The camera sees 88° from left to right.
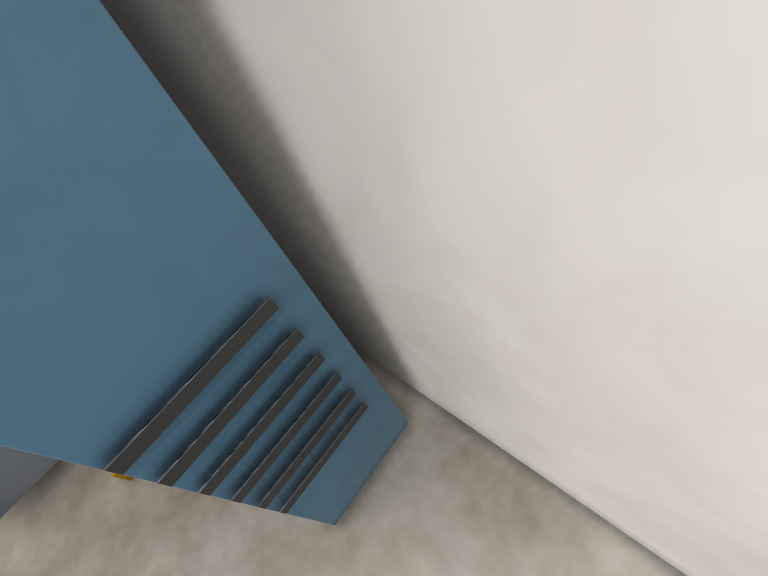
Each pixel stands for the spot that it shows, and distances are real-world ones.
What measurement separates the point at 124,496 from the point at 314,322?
120.0cm

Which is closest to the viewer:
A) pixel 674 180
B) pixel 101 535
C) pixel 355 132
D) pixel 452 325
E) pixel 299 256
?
pixel 674 180

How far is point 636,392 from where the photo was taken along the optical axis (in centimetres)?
44.5

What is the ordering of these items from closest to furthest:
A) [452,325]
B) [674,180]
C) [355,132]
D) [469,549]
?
[674,180] → [355,132] → [452,325] → [469,549]

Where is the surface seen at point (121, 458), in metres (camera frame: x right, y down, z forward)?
(-0.317, 0.206, 0.484)

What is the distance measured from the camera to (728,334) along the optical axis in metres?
0.299

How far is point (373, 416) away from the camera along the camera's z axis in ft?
3.373

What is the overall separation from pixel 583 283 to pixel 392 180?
0.218 metres

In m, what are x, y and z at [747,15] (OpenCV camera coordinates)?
(0.150, -0.113, 0.166)

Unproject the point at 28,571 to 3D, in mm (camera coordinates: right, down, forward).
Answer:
(-1150, 917, 1297)

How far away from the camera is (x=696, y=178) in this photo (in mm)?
228

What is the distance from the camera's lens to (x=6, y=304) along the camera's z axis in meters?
0.353

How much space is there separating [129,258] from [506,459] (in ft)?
3.473

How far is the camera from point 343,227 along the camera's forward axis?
2.078 feet

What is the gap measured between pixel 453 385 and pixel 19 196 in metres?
0.830

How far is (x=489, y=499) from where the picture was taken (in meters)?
1.076

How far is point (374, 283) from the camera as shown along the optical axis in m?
0.747

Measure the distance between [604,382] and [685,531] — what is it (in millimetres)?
448

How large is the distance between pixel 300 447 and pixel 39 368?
1.714 feet

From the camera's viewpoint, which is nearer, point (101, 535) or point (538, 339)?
point (538, 339)

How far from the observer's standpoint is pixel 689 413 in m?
0.410

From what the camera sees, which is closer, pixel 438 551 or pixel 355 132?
pixel 355 132

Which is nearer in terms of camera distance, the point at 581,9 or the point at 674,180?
the point at 581,9
